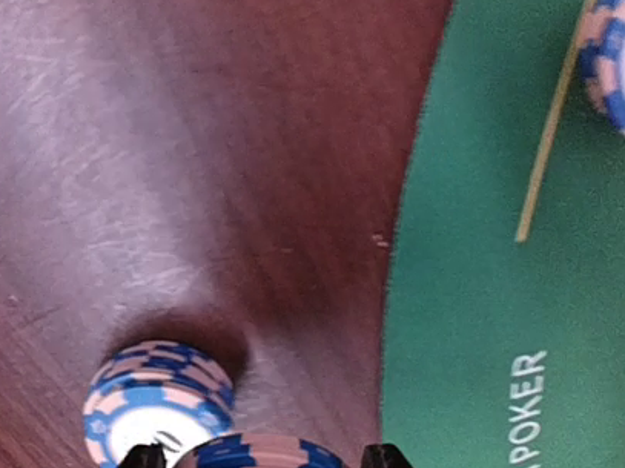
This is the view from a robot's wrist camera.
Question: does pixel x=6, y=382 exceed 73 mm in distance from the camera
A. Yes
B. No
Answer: A.

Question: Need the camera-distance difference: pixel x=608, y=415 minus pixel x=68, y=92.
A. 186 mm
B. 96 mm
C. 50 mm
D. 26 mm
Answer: C.

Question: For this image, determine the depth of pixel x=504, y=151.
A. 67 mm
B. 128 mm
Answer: B.

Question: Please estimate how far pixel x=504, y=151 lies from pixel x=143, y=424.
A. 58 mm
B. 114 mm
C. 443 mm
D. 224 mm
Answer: B.

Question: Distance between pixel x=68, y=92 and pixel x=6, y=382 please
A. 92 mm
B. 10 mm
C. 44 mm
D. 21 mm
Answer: A.

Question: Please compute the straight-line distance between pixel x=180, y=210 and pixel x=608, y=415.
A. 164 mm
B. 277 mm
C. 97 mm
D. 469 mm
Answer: A.

